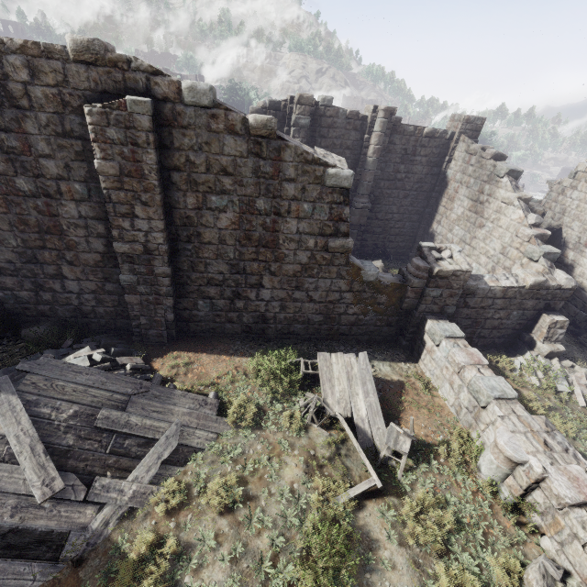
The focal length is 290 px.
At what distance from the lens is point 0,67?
589cm

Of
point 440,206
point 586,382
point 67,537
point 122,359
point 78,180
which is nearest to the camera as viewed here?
point 67,537

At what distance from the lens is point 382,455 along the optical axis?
6.87 meters

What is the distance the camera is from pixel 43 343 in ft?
29.4

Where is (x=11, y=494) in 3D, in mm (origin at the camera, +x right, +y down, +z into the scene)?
(-4737, 3381, 4930)

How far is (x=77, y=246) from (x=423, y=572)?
10.7 meters

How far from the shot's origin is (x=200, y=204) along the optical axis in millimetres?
7766

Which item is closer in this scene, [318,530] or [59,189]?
[318,530]

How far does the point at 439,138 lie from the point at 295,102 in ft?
27.3

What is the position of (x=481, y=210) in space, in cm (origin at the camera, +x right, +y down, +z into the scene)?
(908, -400, 1413)

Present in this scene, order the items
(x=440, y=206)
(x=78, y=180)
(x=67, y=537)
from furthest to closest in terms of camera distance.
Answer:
1. (x=440, y=206)
2. (x=78, y=180)
3. (x=67, y=537)

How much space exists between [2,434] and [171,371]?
147 inches

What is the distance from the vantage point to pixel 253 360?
29.1ft

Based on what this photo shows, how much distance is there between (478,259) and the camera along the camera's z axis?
14.2m

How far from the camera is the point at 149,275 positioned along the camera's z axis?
828 cm

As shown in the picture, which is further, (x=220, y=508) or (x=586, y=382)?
(x=586, y=382)

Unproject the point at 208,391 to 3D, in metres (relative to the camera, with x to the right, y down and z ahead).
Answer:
(-2.35, 2.71, 8.13)

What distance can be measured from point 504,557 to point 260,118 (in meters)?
10.2

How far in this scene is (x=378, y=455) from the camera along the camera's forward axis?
696 centimetres

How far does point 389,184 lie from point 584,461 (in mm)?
15010

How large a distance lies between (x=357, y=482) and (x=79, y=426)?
592 centimetres

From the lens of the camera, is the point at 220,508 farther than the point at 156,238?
No

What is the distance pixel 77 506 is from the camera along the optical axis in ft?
17.0
